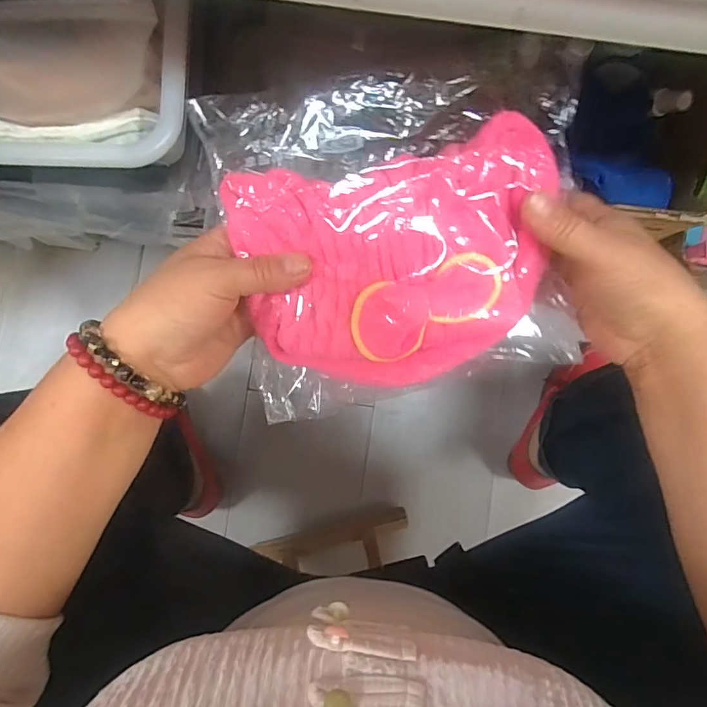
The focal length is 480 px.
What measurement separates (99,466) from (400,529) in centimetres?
52.9

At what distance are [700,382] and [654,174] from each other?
253mm

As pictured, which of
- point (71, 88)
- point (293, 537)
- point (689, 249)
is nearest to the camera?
point (71, 88)

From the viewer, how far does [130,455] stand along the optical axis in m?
0.28

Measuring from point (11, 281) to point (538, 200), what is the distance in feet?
2.71

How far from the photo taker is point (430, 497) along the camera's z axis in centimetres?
73.4

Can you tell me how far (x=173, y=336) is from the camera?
0.26 m

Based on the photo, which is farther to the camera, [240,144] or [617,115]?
[617,115]

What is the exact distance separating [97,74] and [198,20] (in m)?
0.15

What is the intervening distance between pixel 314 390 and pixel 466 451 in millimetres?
483

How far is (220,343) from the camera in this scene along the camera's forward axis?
312 mm

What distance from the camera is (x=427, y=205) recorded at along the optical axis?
11.14 inches

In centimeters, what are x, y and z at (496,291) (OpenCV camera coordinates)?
(9.1, -3.9, 30.4)

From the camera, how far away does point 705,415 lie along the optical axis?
0.26 metres

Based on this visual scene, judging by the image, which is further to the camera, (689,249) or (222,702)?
(689,249)

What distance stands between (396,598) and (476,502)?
423 mm

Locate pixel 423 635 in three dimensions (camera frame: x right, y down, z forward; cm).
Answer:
(3.6, 14.7, 25.0)

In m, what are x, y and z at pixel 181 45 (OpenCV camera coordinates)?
(-0.112, -0.201, 0.311)

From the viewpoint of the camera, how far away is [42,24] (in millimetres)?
284

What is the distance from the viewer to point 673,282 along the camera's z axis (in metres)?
0.26

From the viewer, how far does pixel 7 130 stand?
1.104 feet

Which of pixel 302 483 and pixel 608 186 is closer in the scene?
pixel 608 186

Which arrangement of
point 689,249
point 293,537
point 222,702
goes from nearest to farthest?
point 222,702, point 689,249, point 293,537
